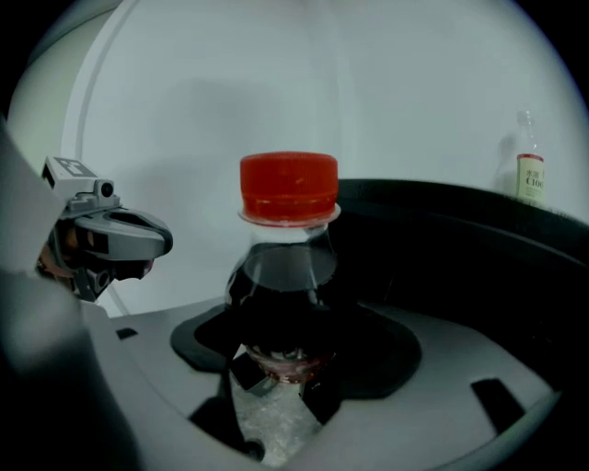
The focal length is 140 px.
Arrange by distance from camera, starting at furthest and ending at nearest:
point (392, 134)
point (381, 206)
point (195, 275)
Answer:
point (195, 275), point (392, 134), point (381, 206)

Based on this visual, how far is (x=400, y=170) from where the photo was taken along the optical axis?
33.9 centimetres

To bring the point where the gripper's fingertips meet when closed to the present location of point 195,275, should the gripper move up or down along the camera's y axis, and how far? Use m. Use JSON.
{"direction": "down", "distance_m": 0.102}

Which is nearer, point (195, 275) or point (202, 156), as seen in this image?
point (202, 156)

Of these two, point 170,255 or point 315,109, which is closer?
point 170,255

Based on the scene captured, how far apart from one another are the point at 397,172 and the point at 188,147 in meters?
0.647

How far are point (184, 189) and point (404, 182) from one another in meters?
0.514

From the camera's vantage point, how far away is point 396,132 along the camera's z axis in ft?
1.022

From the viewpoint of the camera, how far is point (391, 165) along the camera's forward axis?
359 millimetres

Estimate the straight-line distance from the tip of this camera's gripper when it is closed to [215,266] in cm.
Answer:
46.1

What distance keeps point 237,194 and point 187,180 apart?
0.561ft

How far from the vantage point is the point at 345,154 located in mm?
447

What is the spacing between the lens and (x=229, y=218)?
457 mm

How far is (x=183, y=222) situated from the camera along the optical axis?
0.376 m

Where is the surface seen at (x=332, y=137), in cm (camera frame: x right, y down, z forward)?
(14.3, -36.5, 46.2)

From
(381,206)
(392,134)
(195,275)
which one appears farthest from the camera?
(195,275)

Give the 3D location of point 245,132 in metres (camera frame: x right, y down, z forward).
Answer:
(-0.172, -0.346, 0.401)

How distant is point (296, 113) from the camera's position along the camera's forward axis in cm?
46.5

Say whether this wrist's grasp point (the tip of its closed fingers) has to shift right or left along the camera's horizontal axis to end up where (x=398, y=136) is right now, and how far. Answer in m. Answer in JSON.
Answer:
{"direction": "right", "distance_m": 0.317}

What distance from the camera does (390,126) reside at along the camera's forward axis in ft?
1.045

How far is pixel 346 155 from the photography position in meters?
0.450

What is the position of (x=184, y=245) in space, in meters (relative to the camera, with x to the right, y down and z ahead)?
(-0.369, 0.041, 0.391)

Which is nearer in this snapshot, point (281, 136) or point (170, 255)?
point (170, 255)

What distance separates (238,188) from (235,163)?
85 millimetres

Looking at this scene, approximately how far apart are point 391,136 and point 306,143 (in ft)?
1.075

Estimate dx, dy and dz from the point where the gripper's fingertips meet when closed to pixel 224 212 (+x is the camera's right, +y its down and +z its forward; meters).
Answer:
(-0.236, -0.121, 0.335)

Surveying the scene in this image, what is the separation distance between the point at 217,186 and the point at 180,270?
0.320 metres
